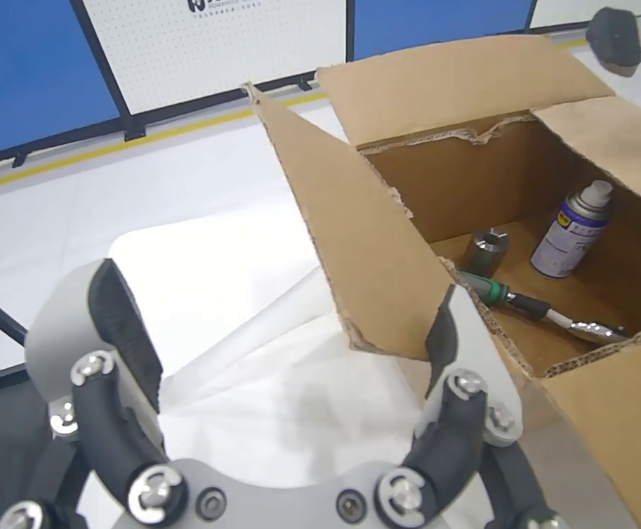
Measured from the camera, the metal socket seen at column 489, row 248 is 346mm away.
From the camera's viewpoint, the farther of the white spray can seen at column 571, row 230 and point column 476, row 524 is the white spray can seen at column 571, row 230.
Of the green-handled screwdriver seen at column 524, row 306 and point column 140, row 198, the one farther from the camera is point column 140, row 198.
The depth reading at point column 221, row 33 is 1853mm.
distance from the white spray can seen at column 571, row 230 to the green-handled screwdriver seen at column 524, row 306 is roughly 88mm
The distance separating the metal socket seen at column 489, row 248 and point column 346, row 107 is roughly 196mm.
